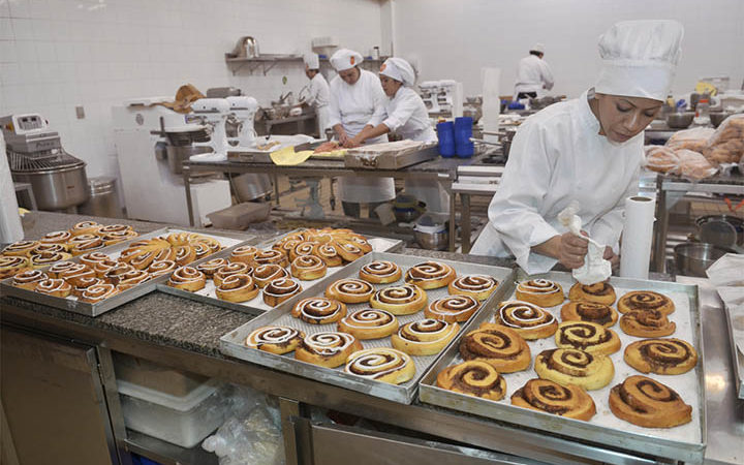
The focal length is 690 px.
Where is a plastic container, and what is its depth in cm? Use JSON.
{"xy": [175, 411], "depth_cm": 171.4}
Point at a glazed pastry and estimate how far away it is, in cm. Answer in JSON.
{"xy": [575, 368], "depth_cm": 126.2}
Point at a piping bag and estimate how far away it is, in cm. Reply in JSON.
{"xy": [594, 253], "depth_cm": 152.3}
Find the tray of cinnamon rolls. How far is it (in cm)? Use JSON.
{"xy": [371, 322], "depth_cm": 147.3}
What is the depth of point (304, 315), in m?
1.538
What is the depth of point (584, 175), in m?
1.806
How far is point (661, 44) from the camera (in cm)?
158.9
